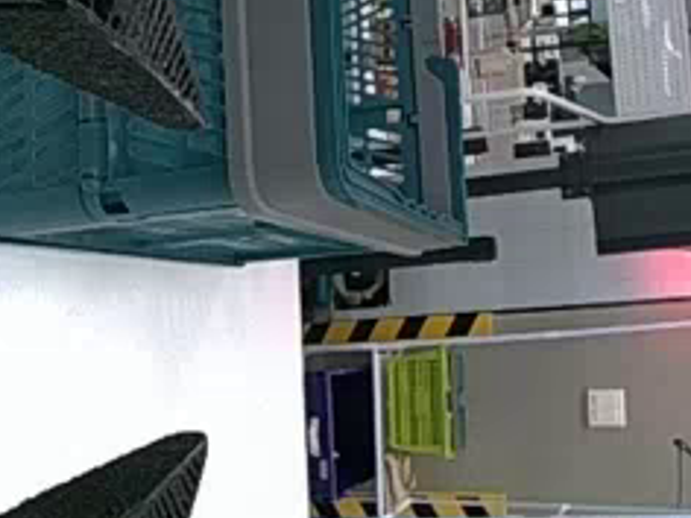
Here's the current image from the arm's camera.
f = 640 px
(1) Please give distance of the surface at x=133, y=261 from the basket near x=279, y=92.
Solution: Approximately 10.5 in.
(2) Between the basket near x=279, y=92 and the surface at x=461, y=209, which is nearer the lens?
Solution: The basket near x=279, y=92.
(3) Nearer to camera: the surface at x=133, y=261, or the surface at x=540, y=194?
Solution: The surface at x=133, y=261.
(4) Using depth, how far is the surface at x=540, y=194 from the surface at x=232, y=168?
Solution: Approximately 80.8 in.
(5) When you look at this photo, can you tell me which of the two, the surface at x=405, y=159 or the surface at x=232, y=168, is positioned farther away from the camera that took it?
Solution: The surface at x=405, y=159.
(6) In this picture, how far from the camera is the surface at x=607, y=250?
Solution: Approximately 60.3 in.
(7) dist the surface at x=461, y=209 to the surface at x=607, y=250?
Solution: Approximately 43.0 in.
(8) The surface at x=405, y=159 to the surface at x=487, y=419, how far?
Solution: Approximately 70.6 in.
